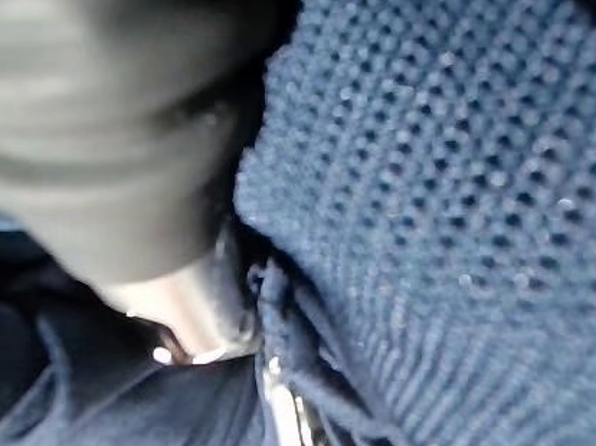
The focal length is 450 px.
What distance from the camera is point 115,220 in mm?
75

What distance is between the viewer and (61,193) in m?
0.071

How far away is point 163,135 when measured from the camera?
65 mm

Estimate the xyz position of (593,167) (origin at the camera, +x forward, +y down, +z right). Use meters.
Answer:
(0.059, -0.007, 0.040)

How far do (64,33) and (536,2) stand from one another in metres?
0.058

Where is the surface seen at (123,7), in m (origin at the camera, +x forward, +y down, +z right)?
(0.053, -0.024, -0.019)

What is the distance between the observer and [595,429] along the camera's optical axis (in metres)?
0.066

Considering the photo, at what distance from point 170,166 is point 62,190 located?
0.017 meters

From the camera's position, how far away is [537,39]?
0.060 meters

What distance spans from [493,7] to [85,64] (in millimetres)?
50

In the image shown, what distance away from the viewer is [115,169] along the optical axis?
0.068 m

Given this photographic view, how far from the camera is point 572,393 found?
0.065m

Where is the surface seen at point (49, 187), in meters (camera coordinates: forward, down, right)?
(0.071, -0.005, -0.037)

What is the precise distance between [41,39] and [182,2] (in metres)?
0.017

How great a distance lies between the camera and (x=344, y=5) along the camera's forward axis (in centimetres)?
6.0

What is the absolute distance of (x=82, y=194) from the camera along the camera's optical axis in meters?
0.071
